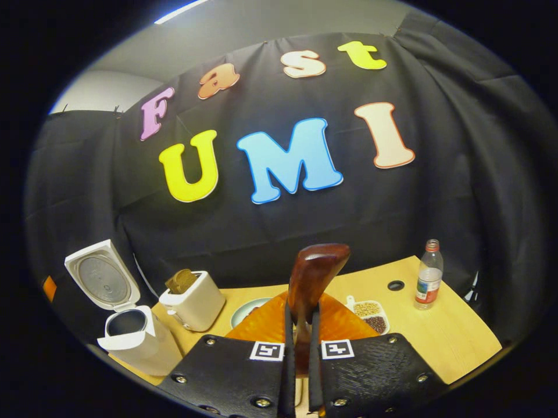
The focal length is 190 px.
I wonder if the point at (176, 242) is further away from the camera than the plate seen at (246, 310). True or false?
true
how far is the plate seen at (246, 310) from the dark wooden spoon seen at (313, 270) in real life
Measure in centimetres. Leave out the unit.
56.4
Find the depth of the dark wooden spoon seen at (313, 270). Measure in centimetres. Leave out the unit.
8.1
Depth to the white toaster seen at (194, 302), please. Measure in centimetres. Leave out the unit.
44.0
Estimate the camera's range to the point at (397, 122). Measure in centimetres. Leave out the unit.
54.2
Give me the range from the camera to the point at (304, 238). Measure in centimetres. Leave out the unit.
68.6
